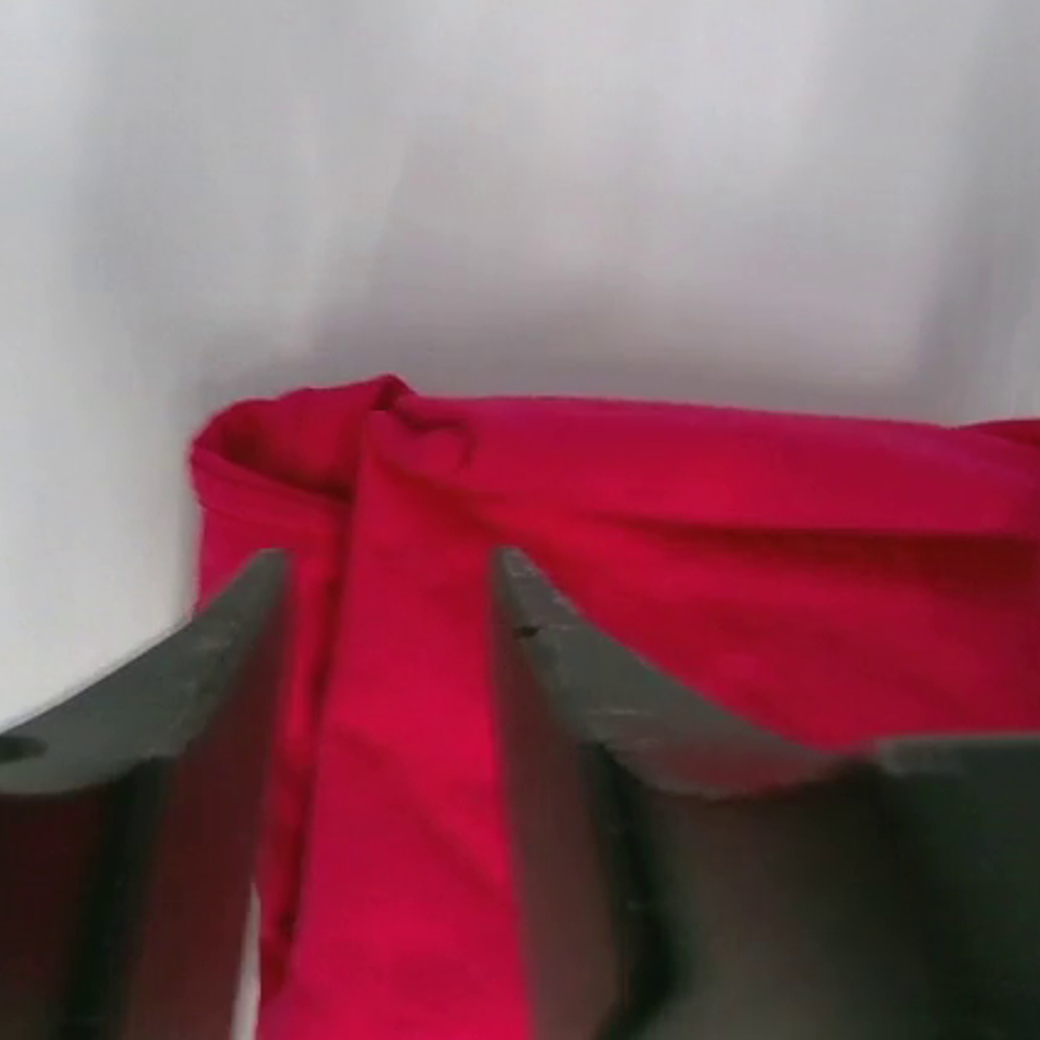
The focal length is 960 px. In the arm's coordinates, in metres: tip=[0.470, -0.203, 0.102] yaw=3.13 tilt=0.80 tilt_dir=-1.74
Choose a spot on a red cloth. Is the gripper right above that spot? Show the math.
Red cloth: at (709, 551)
Where the gripper would land: (335, 502)
Error right in the image ≈ 0.083 m
Error up in the image ≈ -0.011 m
Image right, in the arm's axes = (cos(yaw), sin(yaw)) = (cos(3.13), sin(3.13)) = (-1.000, 0.012)
Image up, in the arm's axes = (-sin(yaw), cos(yaw)) = (-0.012, -1.000)
Move = error right * image right + error up * image up = 0.083 * (-1.000, 0.012) + (-0.011) * (-0.012, -1.000) = (-0.083, 0.012) m
New position = tip + move = (0.470, -0.203) + (-0.083, 0.012) = (0.387, -0.191) m
Distance to move = sqrt((-0.083)^2 + 0.012^2) = 0.084 m
Lined up (within 0.02 m)? 0.084 >= 0.02, so no
